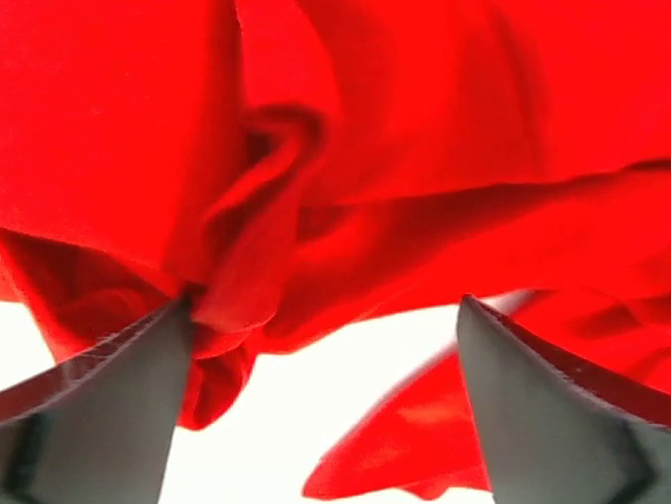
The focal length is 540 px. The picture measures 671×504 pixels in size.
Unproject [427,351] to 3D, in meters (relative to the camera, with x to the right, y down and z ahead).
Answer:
(0.033, 0.036, 0.197)

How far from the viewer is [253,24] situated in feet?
0.39

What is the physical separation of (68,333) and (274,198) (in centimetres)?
6.7

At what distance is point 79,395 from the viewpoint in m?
0.09

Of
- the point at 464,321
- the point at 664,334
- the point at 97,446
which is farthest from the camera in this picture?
the point at 664,334

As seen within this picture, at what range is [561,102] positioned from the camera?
0.427 ft

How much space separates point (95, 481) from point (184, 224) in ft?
0.19

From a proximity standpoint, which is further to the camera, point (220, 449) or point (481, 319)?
point (220, 449)

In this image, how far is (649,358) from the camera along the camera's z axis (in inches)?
7.18

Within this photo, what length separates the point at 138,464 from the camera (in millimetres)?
109

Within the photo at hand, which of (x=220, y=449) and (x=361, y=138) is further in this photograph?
(x=220, y=449)

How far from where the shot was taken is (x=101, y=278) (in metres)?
0.15

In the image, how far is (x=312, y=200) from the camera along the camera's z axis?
0.14 meters

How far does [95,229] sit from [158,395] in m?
0.04

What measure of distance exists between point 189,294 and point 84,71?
0.194ft

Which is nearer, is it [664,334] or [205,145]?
[205,145]

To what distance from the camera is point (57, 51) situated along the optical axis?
114 millimetres

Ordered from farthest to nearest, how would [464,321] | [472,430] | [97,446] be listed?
[472,430] → [464,321] → [97,446]

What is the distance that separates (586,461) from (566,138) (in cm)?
8.3

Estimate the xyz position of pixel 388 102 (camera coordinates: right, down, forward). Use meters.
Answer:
(0.013, -0.037, 0.134)

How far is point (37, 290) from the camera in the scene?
141mm

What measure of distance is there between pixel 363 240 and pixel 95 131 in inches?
3.05

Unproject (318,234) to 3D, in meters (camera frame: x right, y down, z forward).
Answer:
(-0.005, -0.005, 0.155)
